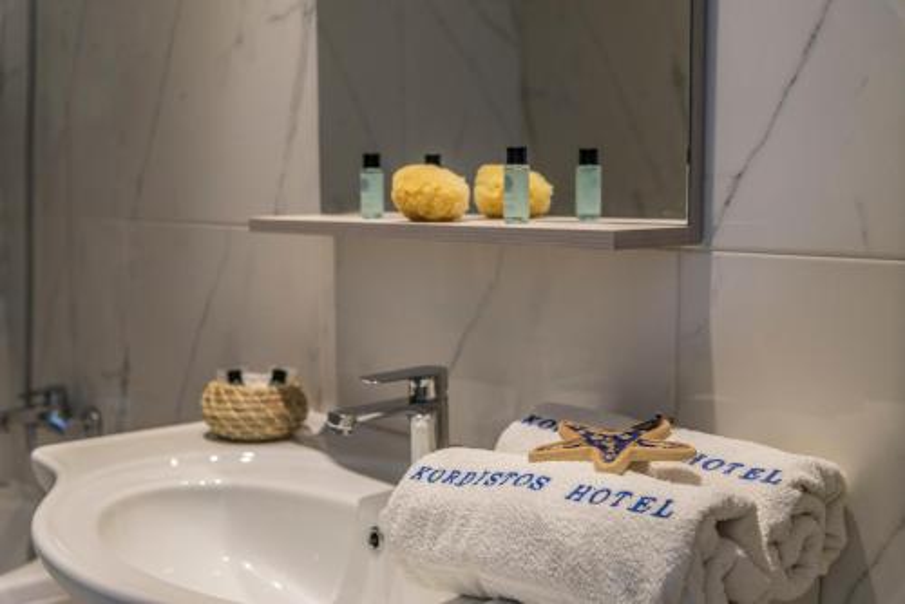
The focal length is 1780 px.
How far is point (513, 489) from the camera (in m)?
1.583
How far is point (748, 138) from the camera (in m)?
1.698
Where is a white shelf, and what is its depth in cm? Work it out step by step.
Pixel: (489, 228)
Opposite edges: (250, 225), (692, 235)
Apparent size = √((692 − 250)² + (235 − 225)²) = 442 px
Physical size ≈ 42.6 cm
Distance from the camera = focal length × physical size / apparent size = 1780 × 42.6 / 442 = 171.6 cm
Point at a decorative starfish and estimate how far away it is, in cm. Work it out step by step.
Pixel: (614, 445)
Opposite edges: (529, 453), (692, 447)
Apparent size = √((692 − 529)² + (453 − 447)²) = 163 px
Physical size ≈ 14.8 cm
Distance from the camera = focal length × physical size / apparent size = 1780 × 14.8 / 163 = 161.6 cm
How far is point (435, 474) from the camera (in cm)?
165.4
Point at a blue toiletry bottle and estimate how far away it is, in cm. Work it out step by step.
Pixel: (516, 187)
Opposite edges: (516, 147), (516, 223)
Apparent size = 223 − 147 = 76 px
Physical size ≈ 7.7 cm
Distance from the camera = focal length × physical size / apparent size = 1780 × 7.7 / 76 = 180.3 cm
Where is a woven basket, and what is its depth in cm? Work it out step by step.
Pixel: (254, 411)
Opposite edges: (201, 409), (306, 411)
Apparent size = √((306 − 201)² + (411 − 409)²) = 105 px
Physical size ≈ 12.5 cm
Distance from the camera = focal length × physical size / apparent size = 1780 × 12.5 / 105 = 211.9 cm
